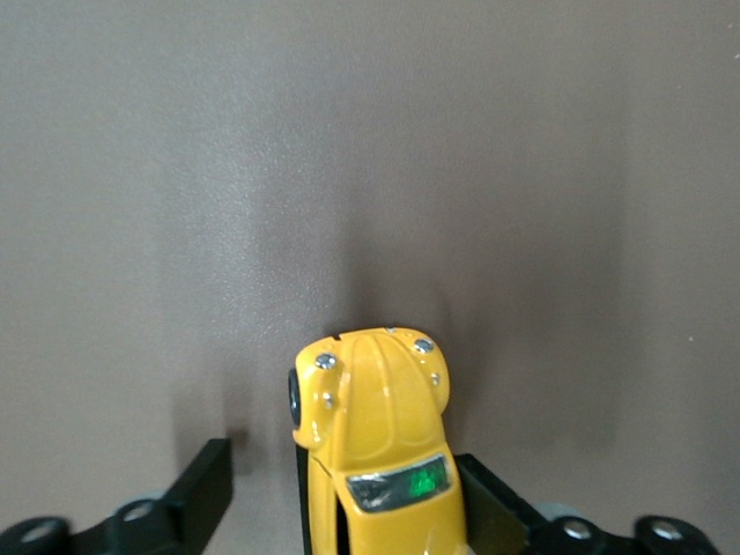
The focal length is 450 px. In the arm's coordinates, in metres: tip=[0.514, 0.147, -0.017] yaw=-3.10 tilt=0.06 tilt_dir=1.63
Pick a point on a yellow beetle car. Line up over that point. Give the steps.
Yellow beetle car: at (382, 494)
Where the gripper would land: (345, 451)
Offset right in the picture ≈ 0.013 m
Offset up in the picture ≈ 0.015 m (measured parallel to the ground, though from here the point appears below the landing spot)
Picture right, in the arm's axes = (cos(yaw), sin(yaw)) = (cos(-3.10), sin(-3.10)) = (-0.999, -0.042)
Picture up, in the arm's axes = (-sin(yaw), cos(yaw)) = (0.042, -0.999)
Move = offset right × picture right + offset up × picture up = 0.013 × (-0.999, -0.042) + 0.015 × (0.042, -0.999) = (-0.012, -0.016) m
Goal = tip + move = (0.514, 0.147) + (-0.012, -0.016) = (0.502, 0.131) m
Length of the move = √((-0.012)² + (-0.016)²) = 0.02000 m
Lined up before moving (within 0.02 m)? 0.02000 ≥ 0.02, so no
